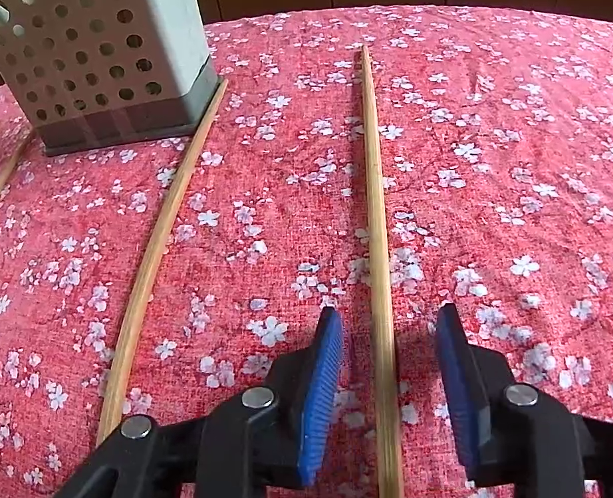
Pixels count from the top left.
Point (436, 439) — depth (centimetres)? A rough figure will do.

11

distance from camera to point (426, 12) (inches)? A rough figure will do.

11

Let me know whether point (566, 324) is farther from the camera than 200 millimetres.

no

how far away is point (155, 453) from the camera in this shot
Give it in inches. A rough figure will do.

3

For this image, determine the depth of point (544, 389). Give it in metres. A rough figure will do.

0.10

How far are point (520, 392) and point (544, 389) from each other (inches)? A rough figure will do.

2

